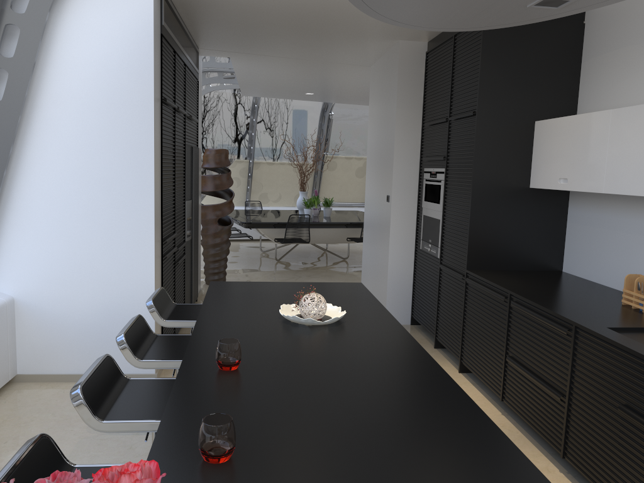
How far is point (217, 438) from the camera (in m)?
1.398
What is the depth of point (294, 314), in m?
2.792
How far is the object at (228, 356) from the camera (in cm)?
209.2
